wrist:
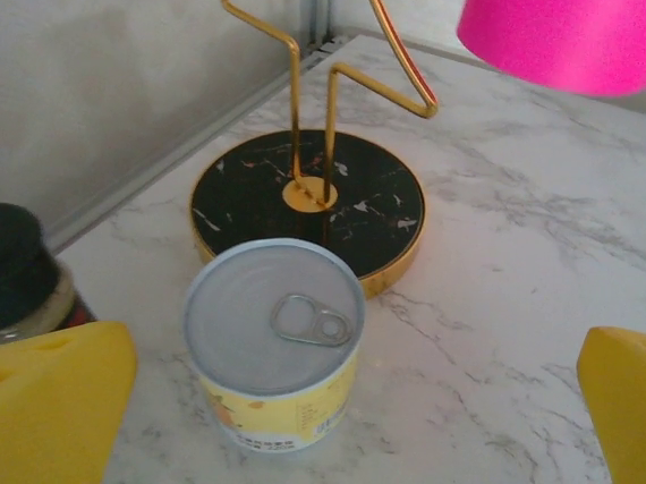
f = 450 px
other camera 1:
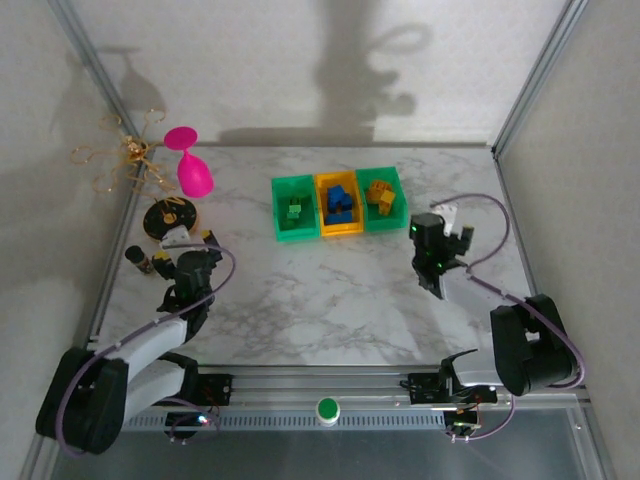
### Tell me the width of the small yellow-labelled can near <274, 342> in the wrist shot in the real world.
about 6.6 centimetres

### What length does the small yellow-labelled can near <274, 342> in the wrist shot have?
about 9.2 centimetres

